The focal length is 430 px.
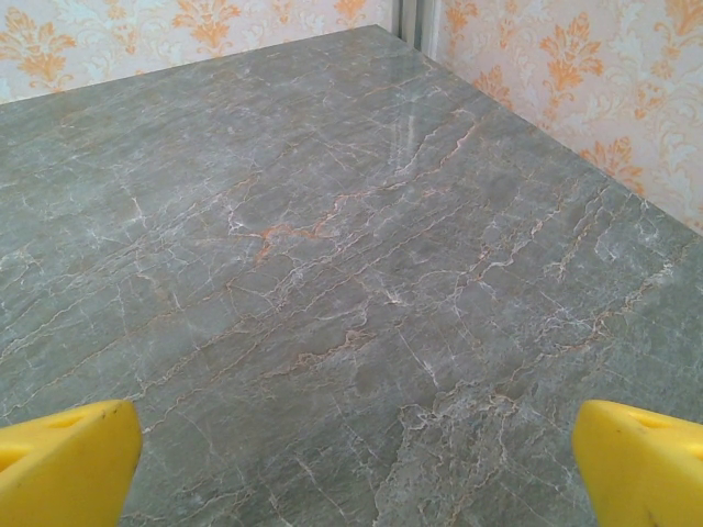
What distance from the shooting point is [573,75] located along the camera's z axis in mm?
321

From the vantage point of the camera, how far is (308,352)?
188mm

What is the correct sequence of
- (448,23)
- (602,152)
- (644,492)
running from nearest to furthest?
(644,492), (602,152), (448,23)

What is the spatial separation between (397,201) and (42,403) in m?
0.20

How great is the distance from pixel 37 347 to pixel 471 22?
420 mm

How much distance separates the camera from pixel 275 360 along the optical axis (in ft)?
0.61

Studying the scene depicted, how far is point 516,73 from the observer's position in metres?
0.37

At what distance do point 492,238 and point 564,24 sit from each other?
0.652ft

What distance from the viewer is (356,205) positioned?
0.26m

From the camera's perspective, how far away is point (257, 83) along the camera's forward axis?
0.37 m

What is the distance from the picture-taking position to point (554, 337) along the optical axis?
0.19m

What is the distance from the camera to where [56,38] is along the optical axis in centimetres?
35.0

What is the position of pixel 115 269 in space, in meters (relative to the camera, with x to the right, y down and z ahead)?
(-0.127, 0.005, 0.225)

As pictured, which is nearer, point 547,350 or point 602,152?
point 547,350

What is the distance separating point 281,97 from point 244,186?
119 mm

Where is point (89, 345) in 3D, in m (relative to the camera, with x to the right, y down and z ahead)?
(-0.121, 0.039, 0.193)

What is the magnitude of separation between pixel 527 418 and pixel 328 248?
12.4cm

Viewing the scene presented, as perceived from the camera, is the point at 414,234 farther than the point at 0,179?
No

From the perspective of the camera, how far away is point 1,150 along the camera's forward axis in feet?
1.01

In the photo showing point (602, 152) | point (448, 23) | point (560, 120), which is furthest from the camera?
point (448, 23)

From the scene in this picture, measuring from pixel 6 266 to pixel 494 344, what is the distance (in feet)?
0.84

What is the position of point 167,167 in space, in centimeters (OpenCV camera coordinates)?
(-12.7, -6.2, 28.8)

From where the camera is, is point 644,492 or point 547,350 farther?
point 547,350
